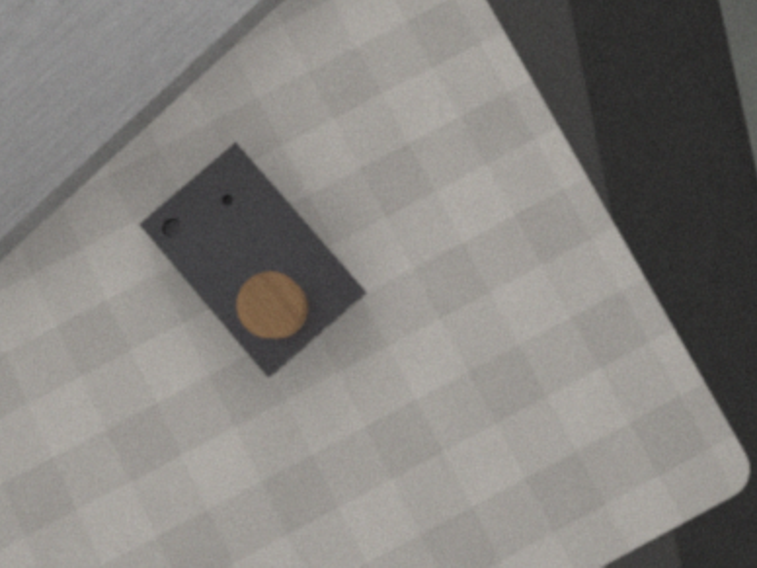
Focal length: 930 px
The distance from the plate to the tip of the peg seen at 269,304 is 3 cm.
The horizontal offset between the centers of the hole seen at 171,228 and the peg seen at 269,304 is 6 cm.
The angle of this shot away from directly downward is 4 degrees.
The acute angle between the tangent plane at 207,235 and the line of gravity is 90 degrees.
